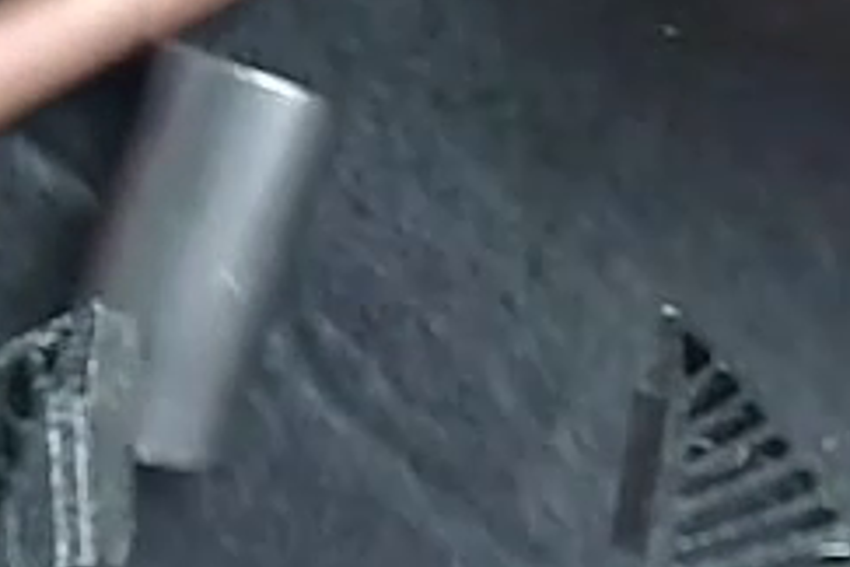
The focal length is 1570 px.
**Question:** I need the width of the dark grey sleeve. [cm]
**Answer:** Around 1.5 centimeters across.

**Question:** Give an estimate of the overall length of the dark grey sleeve. [cm]
**Answer:** Approximately 3.1 centimeters.

**Question:** How far does the dark grey sleeve at (218, 246) sit from the copper bolt at (134, 15)? [cm]
**Answer:** It comes to 2.2 centimeters.

**Question:** Could you estimate how far the copper bolt is from the camera? [cm]
**Answer:** I'd say 13.6 centimeters.

**Question:** Find the distance between the dark grey sleeve and the camera. [cm]
**Answer:** It's 13.0 centimeters away.

